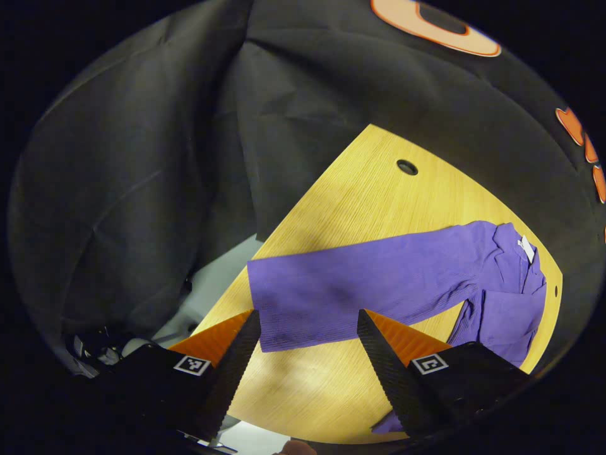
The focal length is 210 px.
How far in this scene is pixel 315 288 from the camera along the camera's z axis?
0.250m

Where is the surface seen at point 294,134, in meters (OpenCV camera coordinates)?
(-0.029, -0.351, 0.606)

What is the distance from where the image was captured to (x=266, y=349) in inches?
7.68

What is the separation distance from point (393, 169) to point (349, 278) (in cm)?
29.8

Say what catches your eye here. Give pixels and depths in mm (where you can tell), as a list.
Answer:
- purple collared garment (497, 297)
- white tag (526, 248)
- wooden table (363, 202): 343 mm

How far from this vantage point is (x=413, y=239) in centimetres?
30.3

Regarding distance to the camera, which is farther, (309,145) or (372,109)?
(309,145)

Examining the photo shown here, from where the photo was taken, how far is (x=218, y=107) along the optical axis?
485 mm

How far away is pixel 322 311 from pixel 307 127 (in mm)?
595

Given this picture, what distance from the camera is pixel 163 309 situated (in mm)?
774

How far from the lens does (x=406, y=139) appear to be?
1.541 feet

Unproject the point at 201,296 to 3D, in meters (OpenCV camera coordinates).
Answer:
(-0.608, 0.455, 1.027)

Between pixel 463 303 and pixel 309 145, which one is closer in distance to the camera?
pixel 463 303

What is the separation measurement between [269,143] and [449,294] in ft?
2.309

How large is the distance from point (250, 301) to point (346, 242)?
167 millimetres

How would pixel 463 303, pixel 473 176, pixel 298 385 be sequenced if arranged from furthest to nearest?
pixel 473 176 → pixel 463 303 → pixel 298 385

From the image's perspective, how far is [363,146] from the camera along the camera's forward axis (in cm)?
43.5

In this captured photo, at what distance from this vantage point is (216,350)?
0.082 meters
